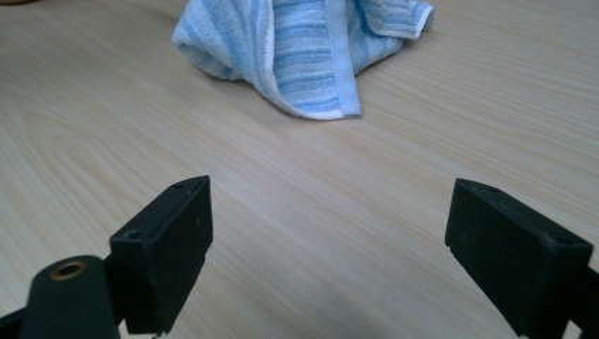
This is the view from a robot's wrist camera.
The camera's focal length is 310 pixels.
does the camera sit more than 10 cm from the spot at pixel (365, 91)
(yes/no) Yes.
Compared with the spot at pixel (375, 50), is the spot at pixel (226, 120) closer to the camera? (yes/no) Yes.
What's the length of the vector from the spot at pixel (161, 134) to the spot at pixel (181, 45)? 6.3 cm or so.
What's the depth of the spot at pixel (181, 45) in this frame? Estimated at 20.9 cm.
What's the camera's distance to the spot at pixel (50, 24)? Looks like 29.0 cm.
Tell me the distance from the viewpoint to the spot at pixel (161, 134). Close to 19.9 cm.
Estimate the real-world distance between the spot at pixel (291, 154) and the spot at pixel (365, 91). Roughly 8.5 cm in a straight line.
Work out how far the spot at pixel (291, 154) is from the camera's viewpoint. I'd estimate 19.1 cm.
